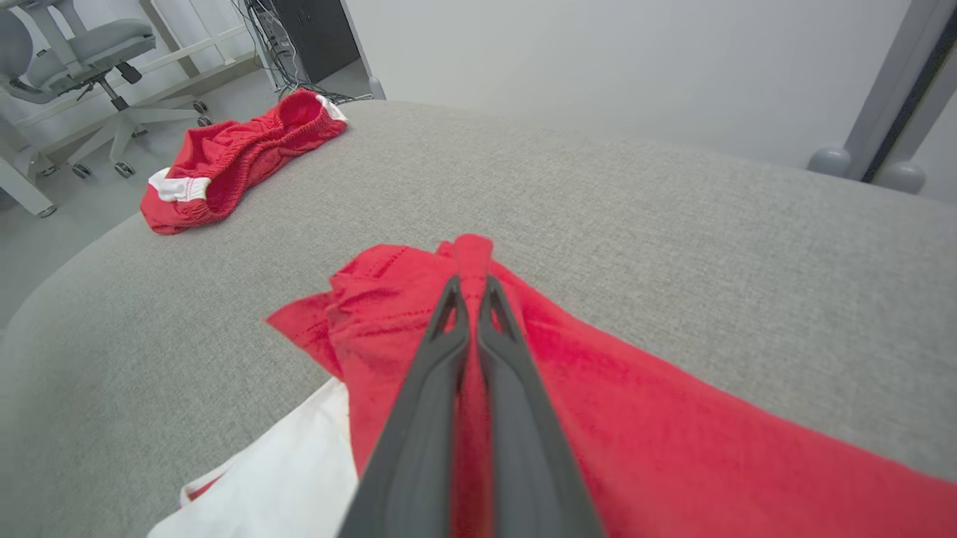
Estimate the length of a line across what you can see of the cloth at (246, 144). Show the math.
Physical span ≈ 20.5 cm
Endpoints: (146, 218), (316, 94)
Apparent span = √((316 − 146)² + (218 − 94)²) = 210 px
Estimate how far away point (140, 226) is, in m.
0.357
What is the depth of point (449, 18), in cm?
67.7
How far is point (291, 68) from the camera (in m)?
1.866
